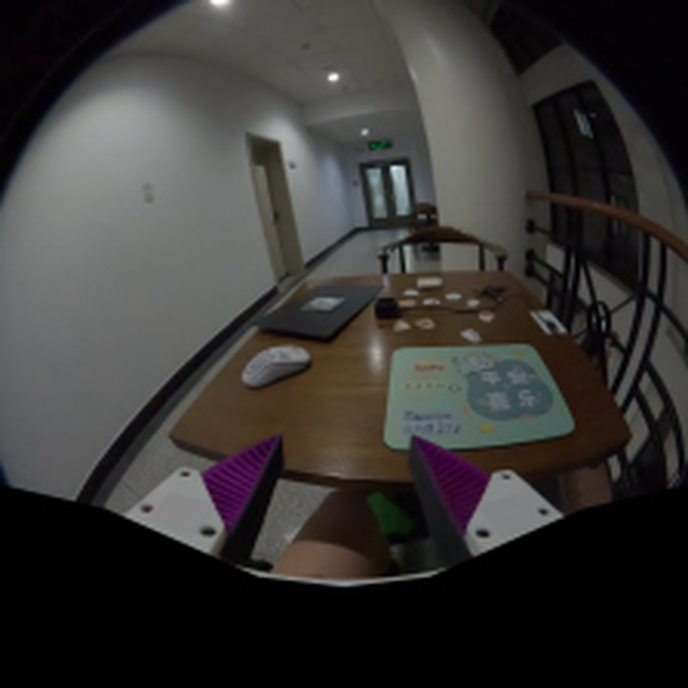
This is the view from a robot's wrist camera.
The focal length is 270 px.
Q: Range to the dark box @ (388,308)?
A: About 57.1 centimetres.
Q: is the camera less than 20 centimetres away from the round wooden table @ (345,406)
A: No.
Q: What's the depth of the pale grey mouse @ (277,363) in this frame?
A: About 43.2 centimetres.
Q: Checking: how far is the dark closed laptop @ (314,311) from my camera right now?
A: About 64.2 centimetres.
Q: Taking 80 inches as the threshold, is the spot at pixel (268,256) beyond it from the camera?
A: Yes.
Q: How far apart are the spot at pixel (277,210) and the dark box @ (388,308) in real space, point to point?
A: About 357.8 centimetres.
